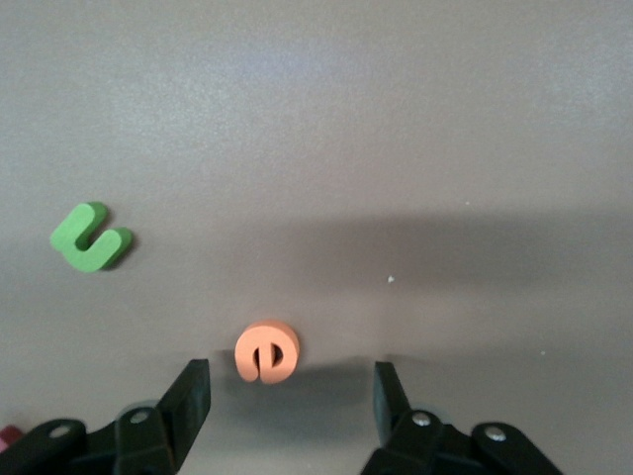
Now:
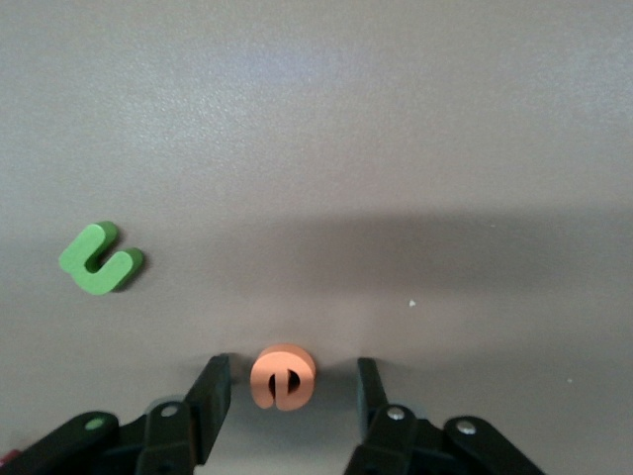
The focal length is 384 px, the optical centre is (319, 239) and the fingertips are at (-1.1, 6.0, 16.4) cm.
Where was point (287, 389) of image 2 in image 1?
[271, 362]
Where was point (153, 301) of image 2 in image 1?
[142, 279]
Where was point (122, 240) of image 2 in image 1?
[111, 220]
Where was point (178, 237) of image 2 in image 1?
[165, 216]
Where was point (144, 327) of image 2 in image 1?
[133, 304]
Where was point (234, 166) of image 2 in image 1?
[219, 148]
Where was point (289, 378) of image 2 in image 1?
[273, 352]
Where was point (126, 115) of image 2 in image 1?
[113, 98]
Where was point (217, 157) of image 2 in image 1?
[201, 139]
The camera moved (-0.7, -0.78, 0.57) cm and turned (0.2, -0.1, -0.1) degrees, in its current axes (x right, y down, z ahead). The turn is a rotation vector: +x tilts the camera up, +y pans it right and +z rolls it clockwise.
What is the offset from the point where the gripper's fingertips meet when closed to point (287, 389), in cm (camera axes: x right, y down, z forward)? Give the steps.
Same point in image 1: (271, 362)
Lens distortion: small
Without the rotation = (271, 362) rotated by (-0.2, 0.1, 0.1) degrees = (271, 363)
Disparity in y = 363 - 389 = -26 px
Pixels from centre = 363 - 239 = 124 px
Depth = (focal length * move down - pixels from centre * move ahead) / disparity = (384 * (-0.78) - 124 * 0.57) / (-26) = (-299.52 - 70.68) / (-26) = -370.2 / (-26) = 14.2 cm
Right of the camera = (x - centre x) * depth / focal length = (287 - 319) * 14.2 / 384 = -1.2 cm
Down from the camera = (y - centre y) * depth / focal length = (389 - 239) * 14.2 / 384 = 5.5 cm
Offset = (right, down, depth) - fingertips = (-1.2, 5.5, 14.2) - (-1.1, 6.0, 16.4) = (-0.1, -0.5, -2.2) cm
Would the fingertips close on that exact spot? yes
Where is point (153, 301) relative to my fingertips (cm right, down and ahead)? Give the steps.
Same point in image 1: (142, 279)
Lens distortion: small
Without the rotation = (142, 279) rotated by (-0.2, 0.1, 0.1) degrees = (143, 280)
Disparity in y = 280 - 301 = -21 px
Pixels from centre = 280 - 239 = 41 px
Depth = (focal length * move down - pixels from centre * move ahead) / disparity = (384 * (-0.78) - 41 * 0.57) / (-21) = (-299.52 - 23.37) / (-21) = -322.89 / (-21) = 15.4 cm
Right of the camera = (x - centre x) * depth / focal length = (153 - 319) * 15.4 / 384 = -6.7 cm
Down from the camera = (y - centre y) * depth / focal length = (301 - 239) * 15.4 / 384 = 2.5 cm
Offset = (right, down, depth) - fingertips = (-6.7, 2.5, 15.4) - (-1.1, 6.0, 16.4) = (-5.6, -3.5, -1.0) cm
Would the fingertips close on that exact spot? no
